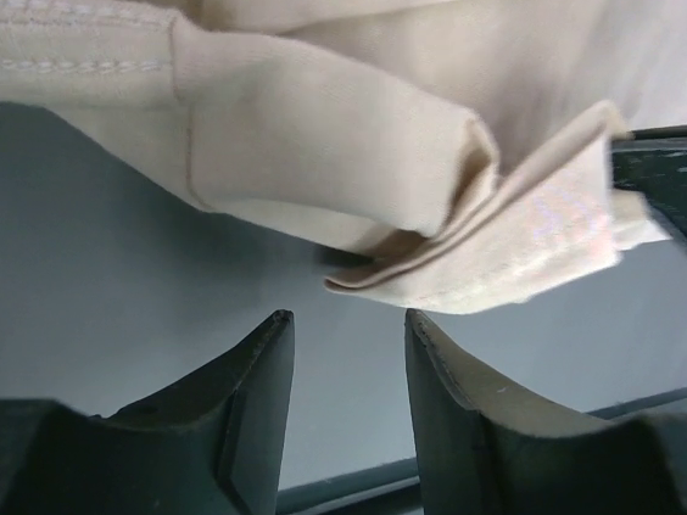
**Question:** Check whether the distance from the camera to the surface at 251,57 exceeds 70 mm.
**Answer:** yes

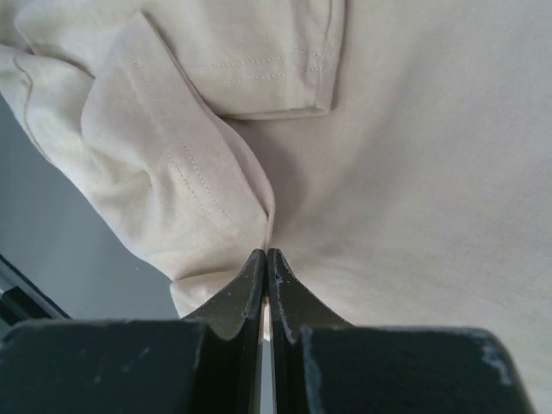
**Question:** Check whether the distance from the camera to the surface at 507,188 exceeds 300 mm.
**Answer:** no

